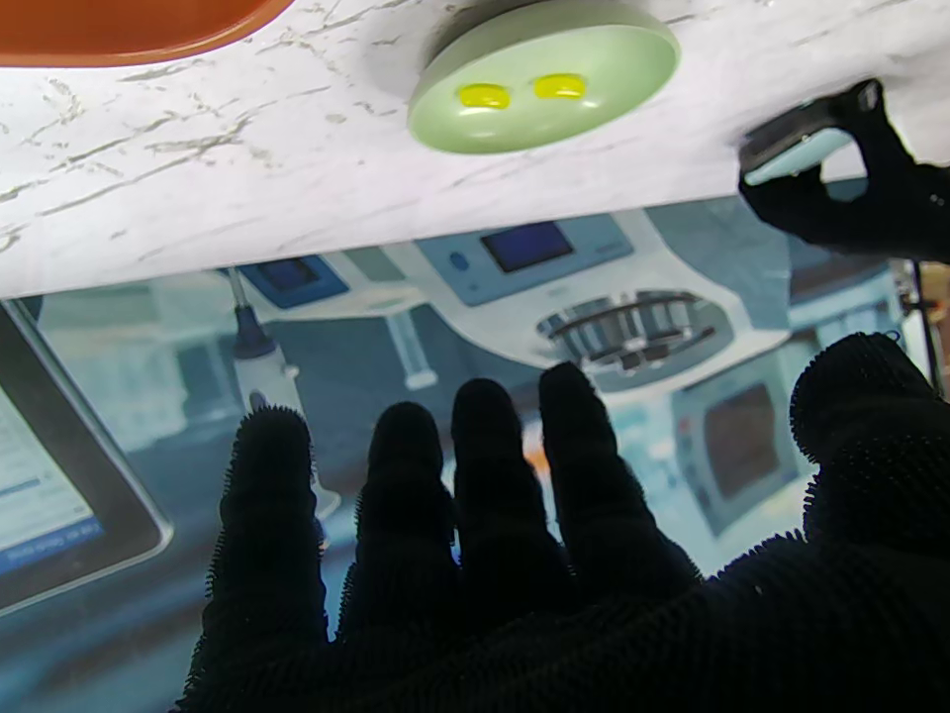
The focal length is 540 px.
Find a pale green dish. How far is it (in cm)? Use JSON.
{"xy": [603, 65], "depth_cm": 20.7}
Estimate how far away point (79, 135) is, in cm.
18.1
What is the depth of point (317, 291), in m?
0.624
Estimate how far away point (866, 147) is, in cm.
34.2
